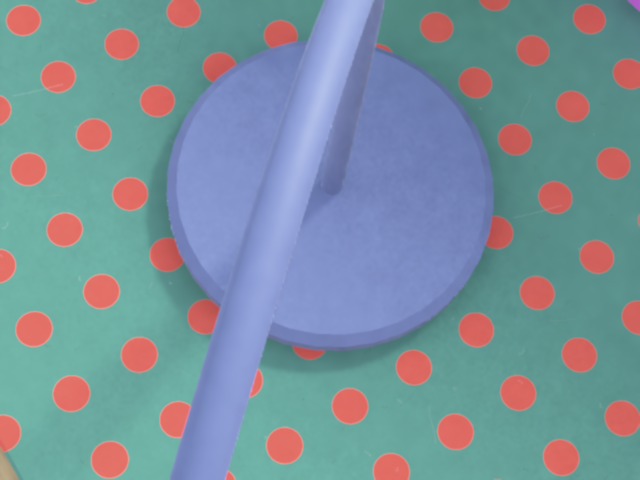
[INFO] distance from camera to the spot at (276, 231): 30.5 cm
[INFO] depth of the spot at (349, 128): 64.1 cm
[INFO] the spot at (386, 79) distance to camera: 75.4 cm
[INFO] camera depth of the spot at (212, 141): 73.6 cm
[INFO] the spot at (563, 184) camera range: 76.2 cm
[INFO] the spot at (301, 238) depth (from camera): 72.3 cm
[INFO] the spot at (521, 449) distance from viewpoint: 71.6 cm
[INFO] true distance the spot at (212, 141) to the spot at (276, 231): 43.7 cm
